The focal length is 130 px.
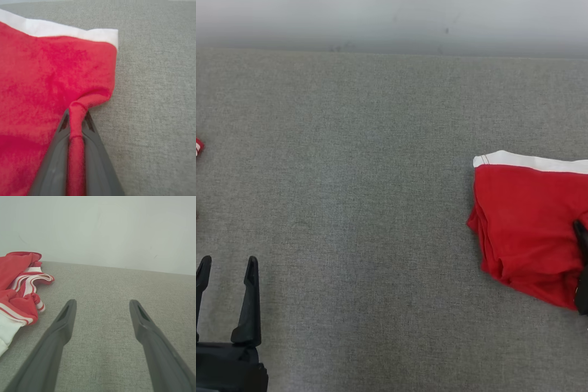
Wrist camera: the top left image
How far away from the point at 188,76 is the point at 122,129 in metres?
0.079

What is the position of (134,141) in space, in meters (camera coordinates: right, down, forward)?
(0.025, 0.030, 0.095)

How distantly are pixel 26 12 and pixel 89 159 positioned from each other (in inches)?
9.92

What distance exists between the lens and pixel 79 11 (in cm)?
20.4

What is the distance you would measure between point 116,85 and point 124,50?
0.157ft

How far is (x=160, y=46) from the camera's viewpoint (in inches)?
5.96

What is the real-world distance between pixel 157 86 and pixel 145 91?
12 millimetres

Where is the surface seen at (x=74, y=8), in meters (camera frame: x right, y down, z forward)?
(-0.036, -0.139, 0.213)

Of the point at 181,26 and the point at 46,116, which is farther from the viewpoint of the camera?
the point at 181,26

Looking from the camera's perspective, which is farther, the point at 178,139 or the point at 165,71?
the point at 165,71

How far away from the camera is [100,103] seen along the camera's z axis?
10.4 centimetres

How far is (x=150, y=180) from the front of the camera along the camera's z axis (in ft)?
0.269

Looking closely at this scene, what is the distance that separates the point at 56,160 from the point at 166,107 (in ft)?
0.296

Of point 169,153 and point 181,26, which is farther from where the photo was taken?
point 181,26

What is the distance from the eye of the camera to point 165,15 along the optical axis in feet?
0.639

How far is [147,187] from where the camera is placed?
80 mm

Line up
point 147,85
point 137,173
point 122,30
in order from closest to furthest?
point 137,173
point 147,85
point 122,30

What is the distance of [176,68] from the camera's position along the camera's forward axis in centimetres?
13.3

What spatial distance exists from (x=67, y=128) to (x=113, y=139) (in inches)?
1.41

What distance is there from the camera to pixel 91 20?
185 mm

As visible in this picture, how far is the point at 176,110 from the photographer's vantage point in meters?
0.109

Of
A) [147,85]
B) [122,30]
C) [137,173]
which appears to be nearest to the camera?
[137,173]

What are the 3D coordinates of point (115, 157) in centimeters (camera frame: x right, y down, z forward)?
(1.1, 4.0, 8.8)
